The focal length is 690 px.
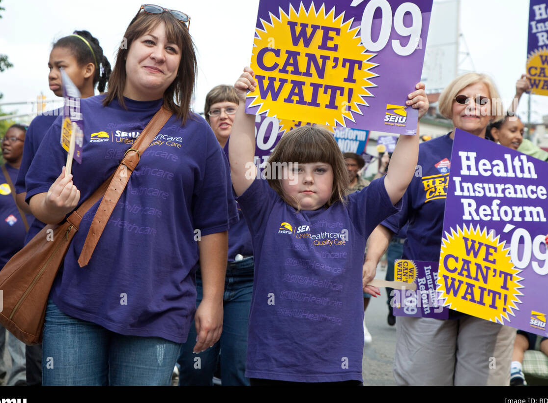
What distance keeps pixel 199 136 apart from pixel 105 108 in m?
0.39

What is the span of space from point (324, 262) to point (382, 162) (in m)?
6.78

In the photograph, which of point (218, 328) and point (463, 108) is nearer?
point (218, 328)

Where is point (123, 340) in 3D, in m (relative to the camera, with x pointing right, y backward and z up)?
(-0.57, -2.60, -0.53)

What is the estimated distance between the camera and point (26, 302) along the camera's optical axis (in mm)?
2606

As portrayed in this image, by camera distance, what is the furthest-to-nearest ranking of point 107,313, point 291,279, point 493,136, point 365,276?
point 493,136 → point 365,276 → point 291,279 → point 107,313

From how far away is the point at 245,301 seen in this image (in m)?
4.00

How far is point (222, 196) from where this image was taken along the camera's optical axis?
2888mm

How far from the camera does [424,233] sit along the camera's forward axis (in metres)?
4.06

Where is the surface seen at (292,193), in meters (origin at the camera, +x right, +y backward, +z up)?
(0.09, -3.19, 0.04)

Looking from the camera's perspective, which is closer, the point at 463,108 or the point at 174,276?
the point at 174,276

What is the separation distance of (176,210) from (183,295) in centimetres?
33

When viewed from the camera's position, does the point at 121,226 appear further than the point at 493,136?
No

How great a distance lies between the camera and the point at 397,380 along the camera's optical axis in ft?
13.7

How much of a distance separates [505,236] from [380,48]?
1.37m

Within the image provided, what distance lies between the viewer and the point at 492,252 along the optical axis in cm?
381

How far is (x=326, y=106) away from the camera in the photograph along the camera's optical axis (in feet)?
10.5

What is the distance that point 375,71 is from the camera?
10.4 feet

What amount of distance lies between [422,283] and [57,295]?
2.12 m

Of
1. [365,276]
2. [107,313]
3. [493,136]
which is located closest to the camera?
[107,313]

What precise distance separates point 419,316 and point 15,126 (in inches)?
157

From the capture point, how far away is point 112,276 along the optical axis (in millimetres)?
2583

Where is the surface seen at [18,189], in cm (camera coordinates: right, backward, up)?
(-132, -354, 6)
